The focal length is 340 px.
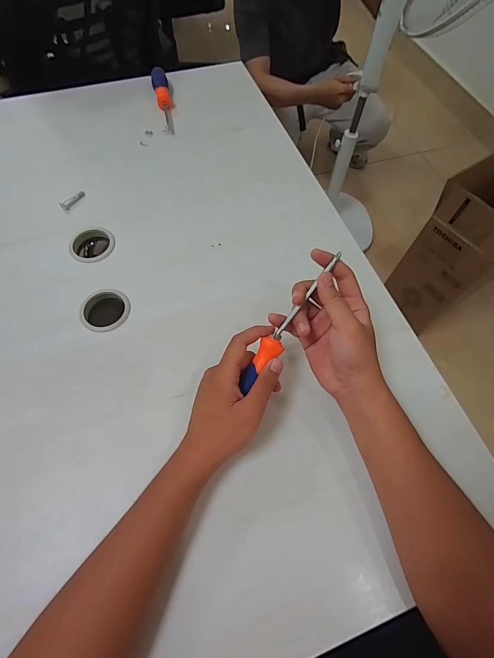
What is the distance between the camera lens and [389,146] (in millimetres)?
1670

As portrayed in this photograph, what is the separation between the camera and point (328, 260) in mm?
365

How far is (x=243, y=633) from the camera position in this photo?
1.074ft

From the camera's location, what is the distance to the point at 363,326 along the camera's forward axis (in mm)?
349

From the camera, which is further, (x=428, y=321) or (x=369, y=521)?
(x=428, y=321)

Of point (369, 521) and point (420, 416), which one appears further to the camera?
point (420, 416)

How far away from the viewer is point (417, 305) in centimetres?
110.1

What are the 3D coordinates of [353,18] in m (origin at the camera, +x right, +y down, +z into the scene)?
(0.389, -1.135, 1.228)

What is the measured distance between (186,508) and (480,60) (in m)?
2.035

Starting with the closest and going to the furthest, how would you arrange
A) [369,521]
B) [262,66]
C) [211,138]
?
[369,521] < [211,138] < [262,66]

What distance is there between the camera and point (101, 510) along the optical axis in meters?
0.390

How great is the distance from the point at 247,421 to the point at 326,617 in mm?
205

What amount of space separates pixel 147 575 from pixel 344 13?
1.714 meters

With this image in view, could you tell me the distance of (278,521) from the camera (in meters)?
0.371

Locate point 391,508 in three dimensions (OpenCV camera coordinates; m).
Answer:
(0.147, 0.182, 0.342)

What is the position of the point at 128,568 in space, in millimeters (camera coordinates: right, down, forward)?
(-105, 213, 300)

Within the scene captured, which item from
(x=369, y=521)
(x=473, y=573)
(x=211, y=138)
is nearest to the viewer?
(x=473, y=573)

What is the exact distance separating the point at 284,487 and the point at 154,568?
0.508ft

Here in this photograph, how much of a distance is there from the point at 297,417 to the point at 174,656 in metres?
0.259

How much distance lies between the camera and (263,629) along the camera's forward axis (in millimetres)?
328

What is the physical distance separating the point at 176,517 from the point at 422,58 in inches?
91.49

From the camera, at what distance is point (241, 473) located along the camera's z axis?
38.4cm

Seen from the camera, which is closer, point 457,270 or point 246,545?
point 246,545
